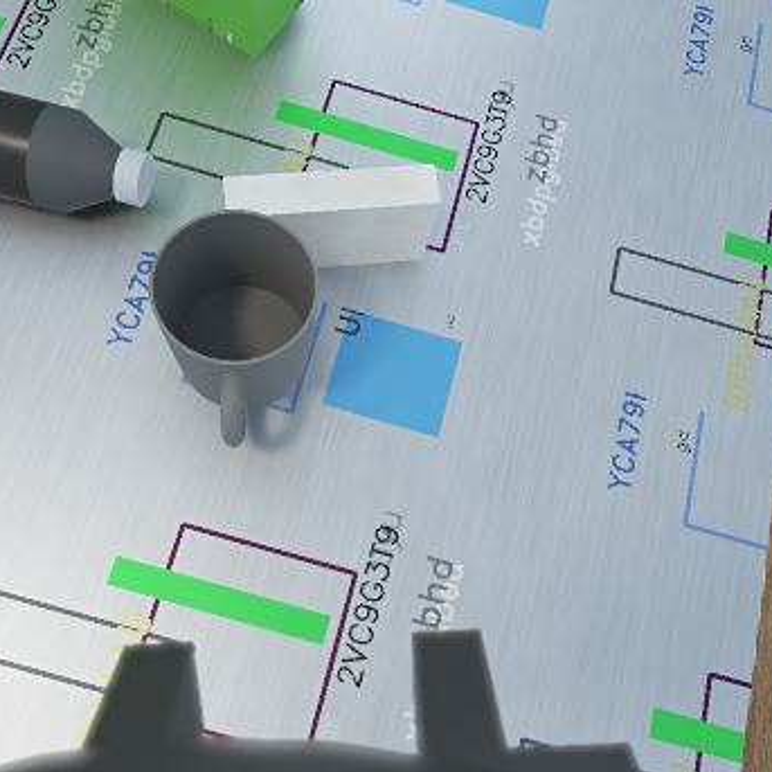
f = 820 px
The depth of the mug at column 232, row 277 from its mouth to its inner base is 0.08 m.
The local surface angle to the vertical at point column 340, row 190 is 90°.
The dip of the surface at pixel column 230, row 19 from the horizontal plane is 90°.
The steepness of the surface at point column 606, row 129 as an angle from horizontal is 0°.
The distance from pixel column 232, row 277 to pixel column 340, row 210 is 0.08 m.
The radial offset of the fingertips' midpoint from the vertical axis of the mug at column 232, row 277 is 0.17 m.
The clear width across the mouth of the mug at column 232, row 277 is 0.08 m.
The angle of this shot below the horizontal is 71°.
